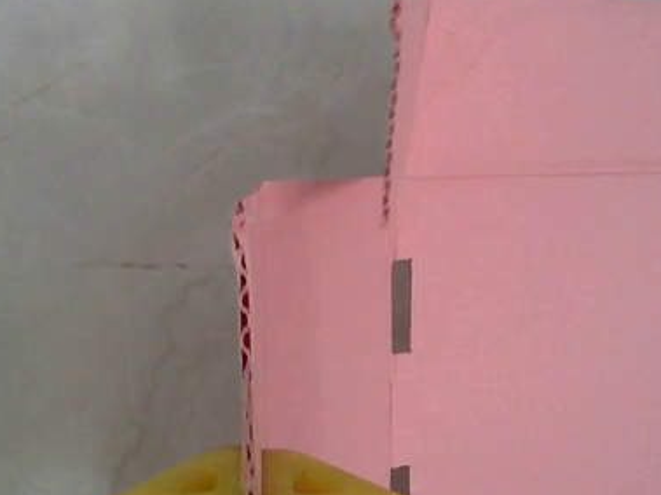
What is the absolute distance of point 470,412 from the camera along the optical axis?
0.16 m

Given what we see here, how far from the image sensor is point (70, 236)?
0.17 metres

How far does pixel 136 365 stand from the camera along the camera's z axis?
171 millimetres

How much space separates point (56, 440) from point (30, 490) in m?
0.01

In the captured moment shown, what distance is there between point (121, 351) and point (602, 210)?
0.12 m

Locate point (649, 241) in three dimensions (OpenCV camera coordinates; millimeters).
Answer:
(80, -2, 183)

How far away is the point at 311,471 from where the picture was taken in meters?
0.08

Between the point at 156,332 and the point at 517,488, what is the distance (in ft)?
0.31

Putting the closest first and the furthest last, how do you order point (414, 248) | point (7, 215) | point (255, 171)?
point (414, 248) → point (7, 215) → point (255, 171)

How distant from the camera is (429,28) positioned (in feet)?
0.46

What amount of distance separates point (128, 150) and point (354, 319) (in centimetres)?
8.5

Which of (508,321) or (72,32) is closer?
(508,321)

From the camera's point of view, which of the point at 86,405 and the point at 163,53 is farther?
the point at 163,53

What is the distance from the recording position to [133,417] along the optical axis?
167mm

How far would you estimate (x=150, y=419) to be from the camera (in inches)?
6.62

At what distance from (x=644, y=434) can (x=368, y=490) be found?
0.13 meters

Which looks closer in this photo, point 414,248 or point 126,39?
point 414,248

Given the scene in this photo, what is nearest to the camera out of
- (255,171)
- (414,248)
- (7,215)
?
(414,248)

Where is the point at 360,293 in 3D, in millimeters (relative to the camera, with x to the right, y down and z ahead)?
(6, 10, 145)

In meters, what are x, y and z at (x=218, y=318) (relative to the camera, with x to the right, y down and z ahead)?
(-0.030, 0.019, 0.180)

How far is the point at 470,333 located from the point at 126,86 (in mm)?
116

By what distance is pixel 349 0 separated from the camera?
22.1 cm

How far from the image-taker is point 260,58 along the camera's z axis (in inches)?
8.10
